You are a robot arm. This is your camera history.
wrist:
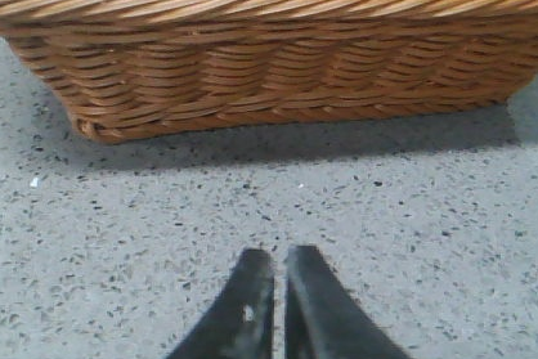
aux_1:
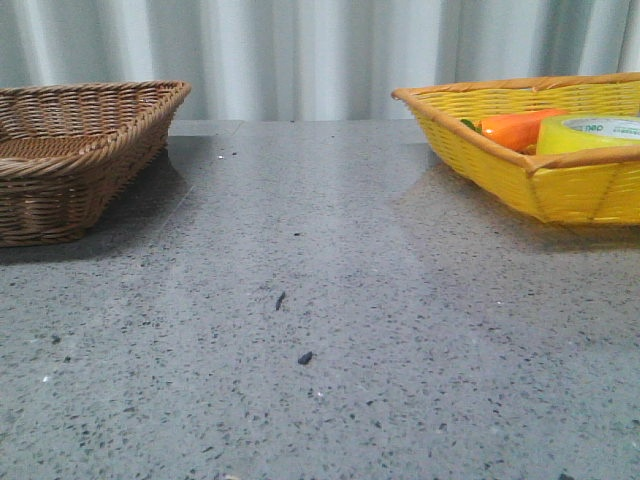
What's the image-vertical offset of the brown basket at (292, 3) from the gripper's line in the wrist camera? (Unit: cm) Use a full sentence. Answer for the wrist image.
In the eye-in-hand camera, the up/down gap between the gripper's aim and the brown basket at (292, 3) is 4.7 centimeters up.
